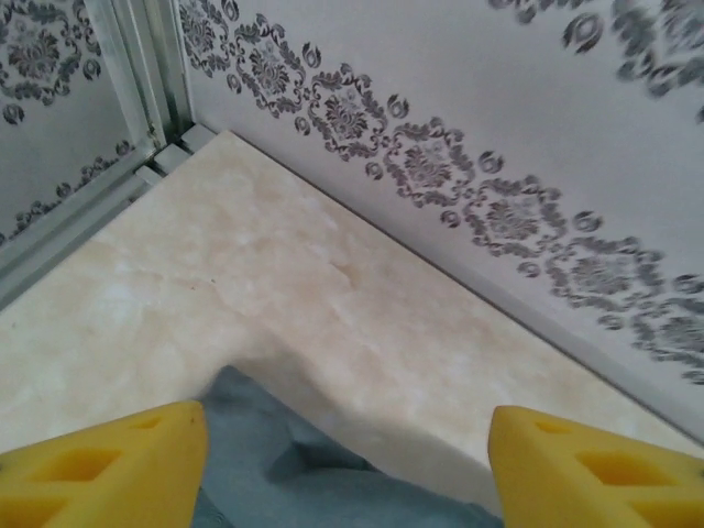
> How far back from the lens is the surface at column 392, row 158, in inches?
About 10.7in from the camera.
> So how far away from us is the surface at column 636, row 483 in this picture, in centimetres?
Roughly 7.0cm.
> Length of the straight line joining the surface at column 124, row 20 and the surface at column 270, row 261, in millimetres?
Straight line: 181mm.
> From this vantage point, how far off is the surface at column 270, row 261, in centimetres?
I'd say 29.5cm.
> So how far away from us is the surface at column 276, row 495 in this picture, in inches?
Its depth is about 8.2in.
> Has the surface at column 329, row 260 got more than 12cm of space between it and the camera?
yep
